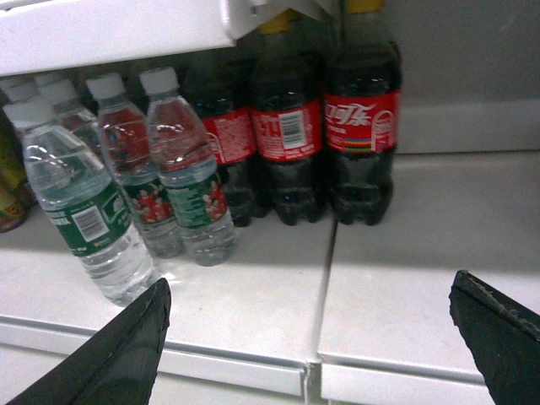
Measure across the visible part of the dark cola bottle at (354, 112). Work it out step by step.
Real size ~ 7.5 cm
Endpoints: (325, 112), (397, 112)
Apparent size = 397 - 325 = 72 px
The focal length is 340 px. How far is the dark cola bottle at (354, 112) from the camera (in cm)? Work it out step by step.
Distance from the camera = focal length * real size / apparent size = 340 * 7.5 / 72 = 35.4 cm
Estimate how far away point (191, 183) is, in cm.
34.2
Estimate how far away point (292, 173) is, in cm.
39.3
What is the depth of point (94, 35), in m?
0.156
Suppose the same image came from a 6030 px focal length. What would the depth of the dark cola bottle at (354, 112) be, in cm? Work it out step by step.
Distance from the camera = focal length * real size / apparent size = 6030 * 7.5 / 72 = 628.1 cm
